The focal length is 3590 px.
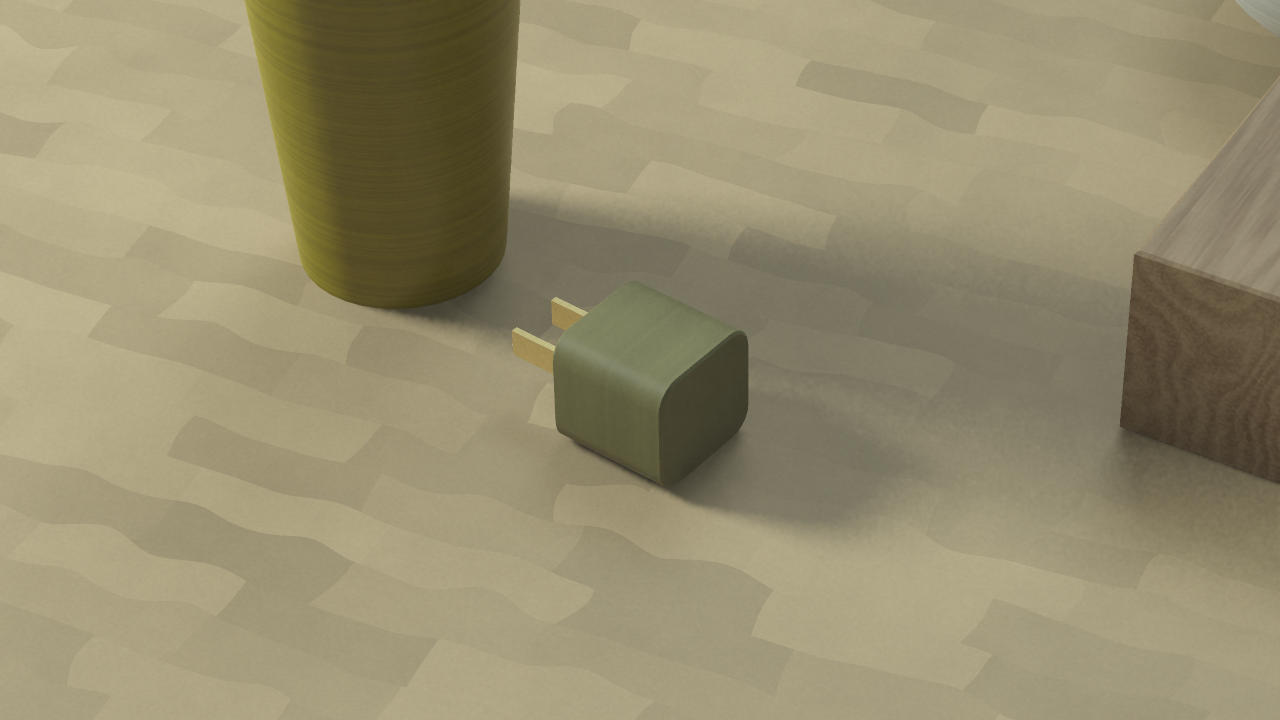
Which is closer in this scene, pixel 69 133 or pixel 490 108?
pixel 490 108

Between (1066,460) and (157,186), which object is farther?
(157,186)

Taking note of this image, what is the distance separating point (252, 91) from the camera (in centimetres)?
84.0

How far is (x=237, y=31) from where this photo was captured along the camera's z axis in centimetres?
86.0

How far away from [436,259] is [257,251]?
48mm

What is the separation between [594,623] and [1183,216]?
0.144m

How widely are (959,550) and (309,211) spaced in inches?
6.30

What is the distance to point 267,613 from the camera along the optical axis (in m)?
0.701

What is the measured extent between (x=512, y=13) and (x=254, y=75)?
0.121m

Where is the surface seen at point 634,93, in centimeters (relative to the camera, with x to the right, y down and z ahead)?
(-0.1, -6.2, 83.6)

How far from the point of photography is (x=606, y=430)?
725 mm

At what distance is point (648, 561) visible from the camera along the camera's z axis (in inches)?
27.98

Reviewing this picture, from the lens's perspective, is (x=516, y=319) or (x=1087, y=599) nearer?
(x=1087, y=599)

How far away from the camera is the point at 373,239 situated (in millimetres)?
761

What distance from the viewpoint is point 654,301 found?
0.731m

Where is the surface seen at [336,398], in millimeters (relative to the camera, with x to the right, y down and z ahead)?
(-64, 8, 752)

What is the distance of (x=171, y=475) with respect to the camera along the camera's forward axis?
73.4cm
